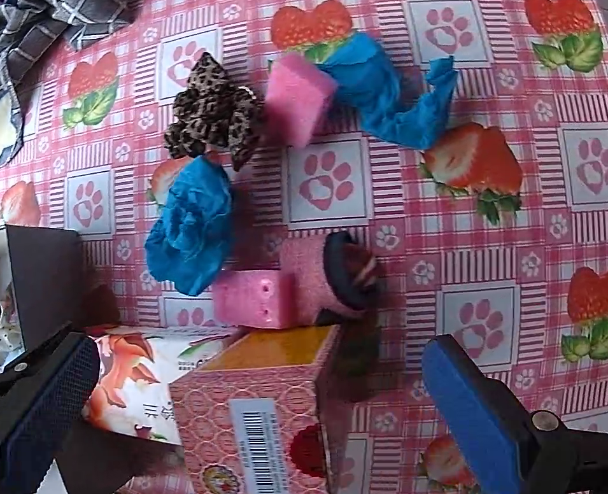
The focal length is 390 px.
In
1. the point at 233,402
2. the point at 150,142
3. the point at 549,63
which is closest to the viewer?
the point at 233,402

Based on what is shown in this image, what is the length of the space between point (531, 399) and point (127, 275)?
0.39 metres

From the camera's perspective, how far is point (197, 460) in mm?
179

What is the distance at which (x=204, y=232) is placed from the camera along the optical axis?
277mm

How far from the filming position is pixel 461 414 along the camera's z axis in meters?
0.09

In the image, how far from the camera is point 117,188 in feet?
1.15

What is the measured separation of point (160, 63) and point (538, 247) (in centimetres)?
38.3

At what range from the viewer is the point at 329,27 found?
308mm

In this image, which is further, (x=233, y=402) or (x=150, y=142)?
(x=150, y=142)

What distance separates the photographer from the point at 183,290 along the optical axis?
29.0 cm

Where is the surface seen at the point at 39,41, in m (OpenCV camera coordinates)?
(-0.308, -0.242, 0.339)

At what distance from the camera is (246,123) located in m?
0.27

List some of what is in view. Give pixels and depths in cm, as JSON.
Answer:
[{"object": "pink carton", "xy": [262, 419], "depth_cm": 17.0}]

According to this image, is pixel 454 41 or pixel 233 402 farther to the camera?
pixel 454 41

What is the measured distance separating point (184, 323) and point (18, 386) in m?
0.27

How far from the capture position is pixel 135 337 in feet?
0.94

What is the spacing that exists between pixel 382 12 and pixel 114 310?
0.38m

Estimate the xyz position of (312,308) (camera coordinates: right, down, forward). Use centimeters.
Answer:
(0.7, 4.4, 28.2)
